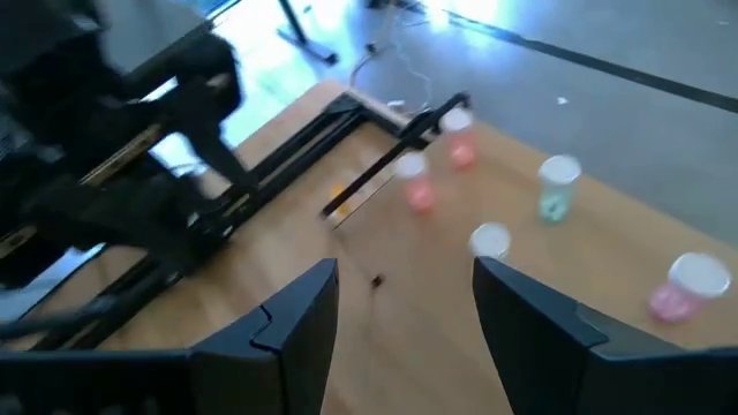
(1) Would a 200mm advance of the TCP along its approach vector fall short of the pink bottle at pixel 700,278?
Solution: no
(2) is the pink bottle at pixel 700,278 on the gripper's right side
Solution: yes
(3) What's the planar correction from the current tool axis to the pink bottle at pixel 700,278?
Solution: 179mm right, 59mm down
